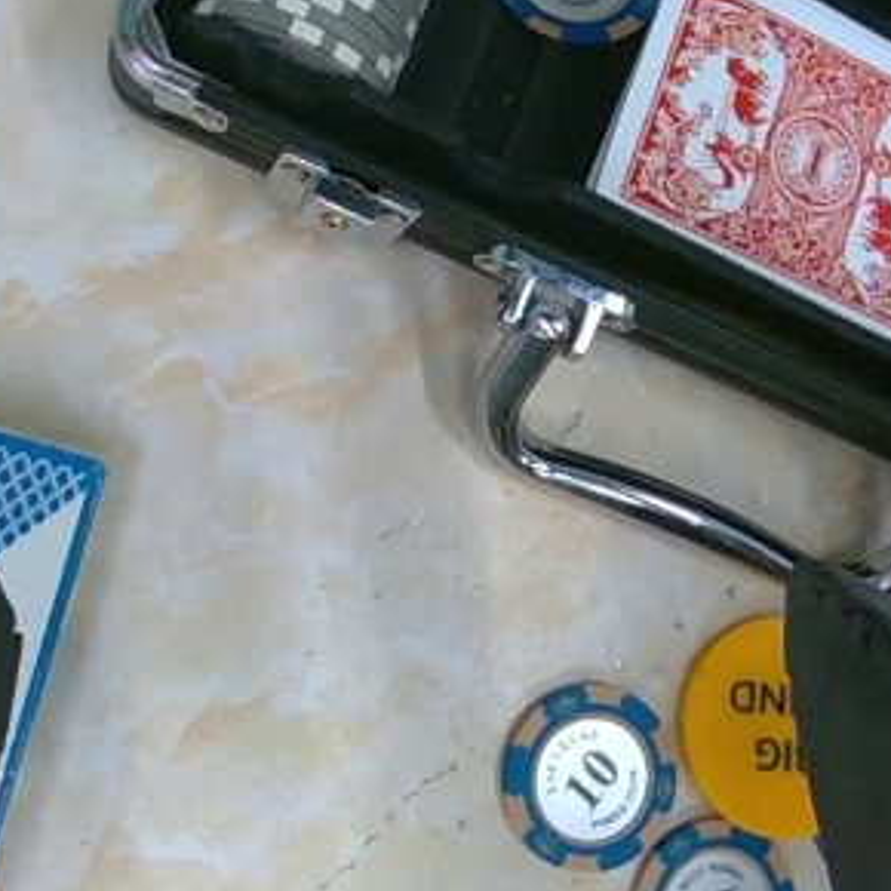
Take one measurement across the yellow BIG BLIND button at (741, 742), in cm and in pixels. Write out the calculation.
True size ≈ 4.3 cm
Endpoints: (722, 634), (758, 831)
Size in pixels = √((758 - 722)² + (831 - 634)²) = 200 px
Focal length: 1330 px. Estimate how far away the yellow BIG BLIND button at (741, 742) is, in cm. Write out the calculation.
Distance = focal length × true size / size in pixels = 1330 × 4.3 / 200 = 28.6 cm
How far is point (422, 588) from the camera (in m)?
0.281
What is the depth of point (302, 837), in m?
0.270
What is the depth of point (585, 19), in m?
0.279
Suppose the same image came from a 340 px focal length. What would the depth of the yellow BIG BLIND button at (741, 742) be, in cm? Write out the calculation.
Distance = focal length × true size / size in pixels = 340 × 4.3 / 200 = 7.3 cm
